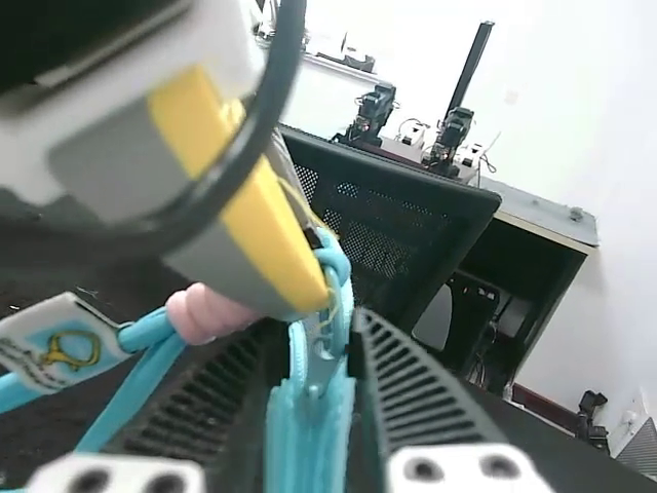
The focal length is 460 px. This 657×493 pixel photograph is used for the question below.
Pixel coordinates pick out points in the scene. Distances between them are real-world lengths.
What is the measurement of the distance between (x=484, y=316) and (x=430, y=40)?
1029 mm

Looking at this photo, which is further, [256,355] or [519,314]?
[519,314]

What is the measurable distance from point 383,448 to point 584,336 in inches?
63.19

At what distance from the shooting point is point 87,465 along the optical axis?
74 millimetres

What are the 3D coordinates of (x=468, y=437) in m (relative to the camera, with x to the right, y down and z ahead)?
(0.025, 0.034, 0.081)

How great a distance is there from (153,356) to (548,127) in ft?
5.554

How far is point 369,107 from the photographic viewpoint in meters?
1.189

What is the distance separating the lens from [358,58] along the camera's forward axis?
75.31 inches

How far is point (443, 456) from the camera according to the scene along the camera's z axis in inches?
2.99

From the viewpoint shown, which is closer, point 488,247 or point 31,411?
point 31,411

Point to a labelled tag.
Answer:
[46,349]

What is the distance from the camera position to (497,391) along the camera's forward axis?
1515 millimetres

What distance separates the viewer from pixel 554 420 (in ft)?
4.850

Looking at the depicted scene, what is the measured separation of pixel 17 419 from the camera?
31.6cm

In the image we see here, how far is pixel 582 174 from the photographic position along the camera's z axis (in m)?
1.545

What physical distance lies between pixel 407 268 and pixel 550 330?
1141mm

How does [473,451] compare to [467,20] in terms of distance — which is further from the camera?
[467,20]

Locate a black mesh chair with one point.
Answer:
[411,230]

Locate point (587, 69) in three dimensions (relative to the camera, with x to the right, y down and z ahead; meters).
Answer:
(0.841, -0.544, 1.480)
